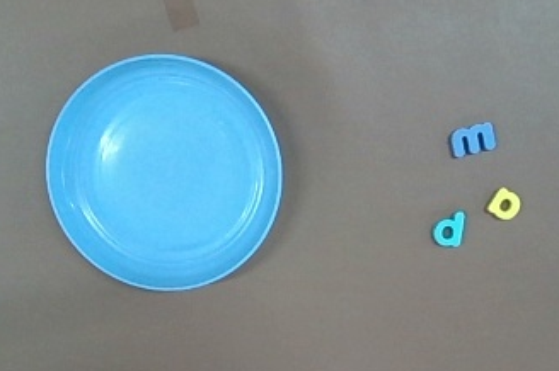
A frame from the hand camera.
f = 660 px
<question>At which pixel can you see a blue plate, and how far away, in mm?</question>
<answer>164,174, 568 mm</answer>
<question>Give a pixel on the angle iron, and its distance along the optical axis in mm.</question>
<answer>I can't find the angle iron in this picture.</answer>
